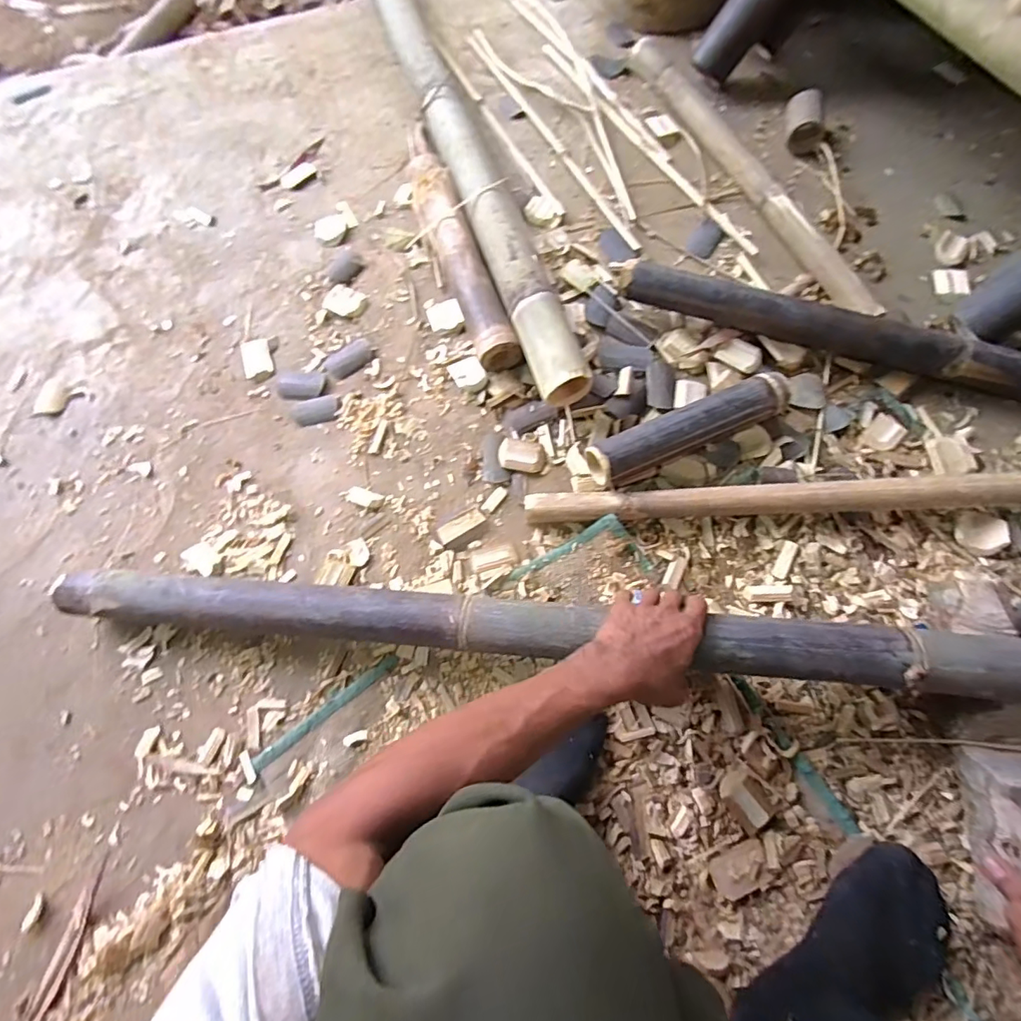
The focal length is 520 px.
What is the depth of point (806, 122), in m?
0.813
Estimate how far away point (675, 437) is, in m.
0.633
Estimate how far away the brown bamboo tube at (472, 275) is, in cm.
77.5
